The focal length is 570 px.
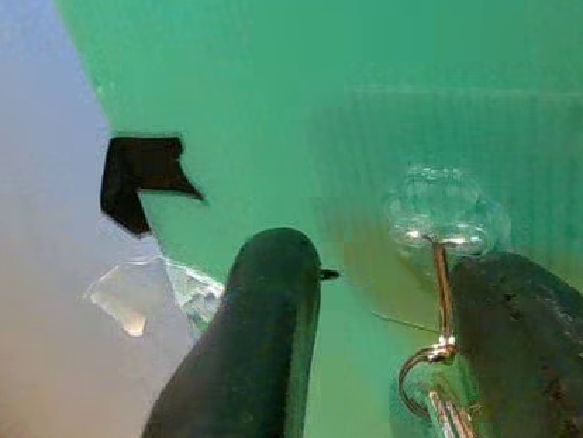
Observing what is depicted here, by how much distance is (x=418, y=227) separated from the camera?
106 mm

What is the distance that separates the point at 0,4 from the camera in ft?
0.54

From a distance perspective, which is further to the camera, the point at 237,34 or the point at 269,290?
the point at 237,34

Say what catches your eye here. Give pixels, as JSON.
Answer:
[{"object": "clear hook", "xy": [441, 220]}]

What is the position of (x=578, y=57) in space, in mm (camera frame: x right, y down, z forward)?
(38, -22, 71)

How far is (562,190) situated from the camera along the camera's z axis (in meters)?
0.08

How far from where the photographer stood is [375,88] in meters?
0.10

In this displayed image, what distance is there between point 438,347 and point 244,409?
7.2cm

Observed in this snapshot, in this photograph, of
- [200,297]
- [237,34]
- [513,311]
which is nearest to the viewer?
[513,311]

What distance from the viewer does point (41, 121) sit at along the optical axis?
0.624ft

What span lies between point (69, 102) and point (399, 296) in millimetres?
112

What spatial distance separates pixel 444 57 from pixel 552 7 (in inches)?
0.70

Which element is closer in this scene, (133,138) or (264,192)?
(264,192)

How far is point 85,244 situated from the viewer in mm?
226

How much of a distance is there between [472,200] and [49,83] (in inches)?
5.20

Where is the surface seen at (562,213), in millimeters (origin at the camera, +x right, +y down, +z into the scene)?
(43, -1, 85)

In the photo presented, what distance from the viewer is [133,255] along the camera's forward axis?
0.20 metres

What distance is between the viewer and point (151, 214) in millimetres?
172
